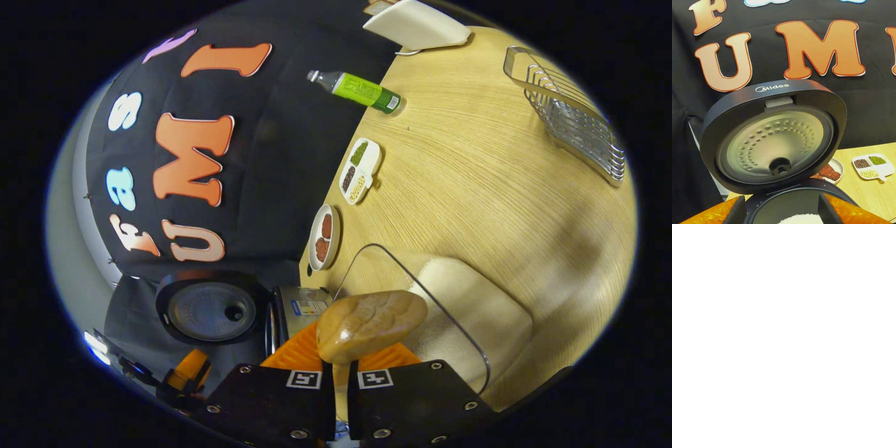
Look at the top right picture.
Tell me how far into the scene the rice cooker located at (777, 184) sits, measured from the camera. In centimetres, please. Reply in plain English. The rice cooker located at (777, 184) lies at roughly 29.4 cm from the camera.
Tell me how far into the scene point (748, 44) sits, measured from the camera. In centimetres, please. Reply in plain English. Point (748, 44) lies at roughly 64.0 cm from the camera.
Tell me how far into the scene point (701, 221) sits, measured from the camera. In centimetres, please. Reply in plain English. Point (701, 221) lies at roughly 7.3 cm from the camera.
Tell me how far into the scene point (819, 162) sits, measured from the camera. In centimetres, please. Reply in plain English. Point (819, 162) lies at roughly 30.4 cm from the camera.
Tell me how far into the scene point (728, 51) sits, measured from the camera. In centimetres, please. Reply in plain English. Point (728, 51) lies at roughly 67.8 cm from the camera.
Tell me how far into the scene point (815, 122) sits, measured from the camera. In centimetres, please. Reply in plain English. Point (815, 122) lies at roughly 23.4 cm from the camera.
